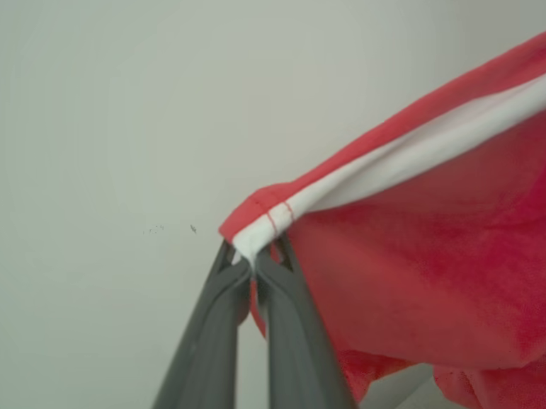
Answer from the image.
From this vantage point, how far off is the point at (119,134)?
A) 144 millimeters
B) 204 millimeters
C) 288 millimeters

C)

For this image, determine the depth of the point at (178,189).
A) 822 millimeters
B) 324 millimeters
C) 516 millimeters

B)

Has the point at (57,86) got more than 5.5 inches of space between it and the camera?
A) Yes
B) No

A)

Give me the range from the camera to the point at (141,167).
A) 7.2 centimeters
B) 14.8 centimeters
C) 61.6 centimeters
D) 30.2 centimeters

D)

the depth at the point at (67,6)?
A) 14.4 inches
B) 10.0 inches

B)

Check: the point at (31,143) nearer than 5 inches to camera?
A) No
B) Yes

A)

